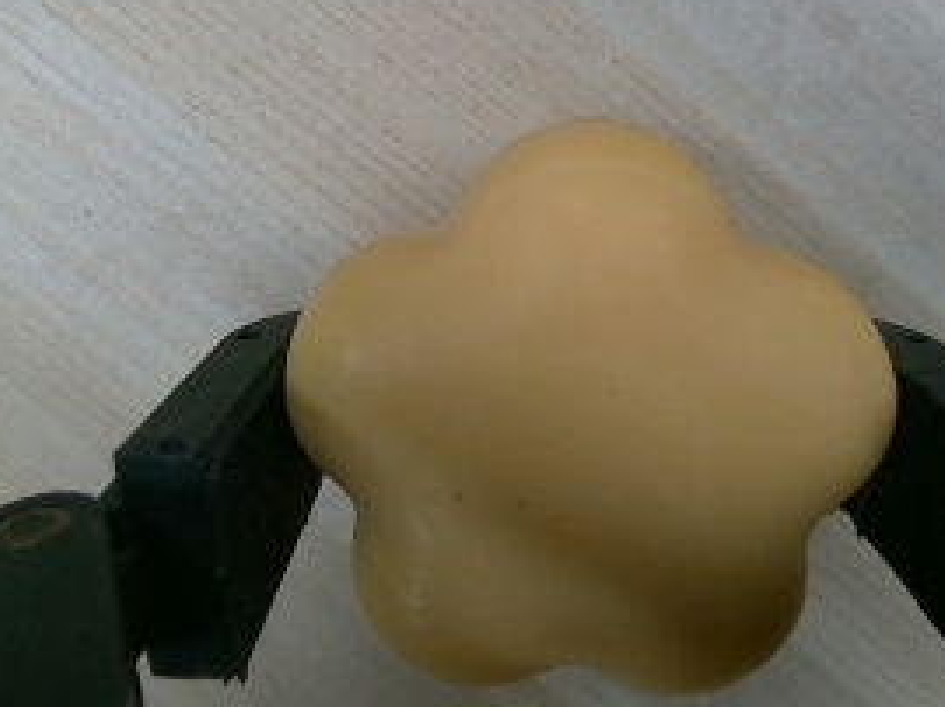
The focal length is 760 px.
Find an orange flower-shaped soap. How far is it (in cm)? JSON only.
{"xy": [593, 383], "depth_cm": 6.8}
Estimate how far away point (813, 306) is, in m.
0.072
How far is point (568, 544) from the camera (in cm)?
7.2
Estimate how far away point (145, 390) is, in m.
0.112
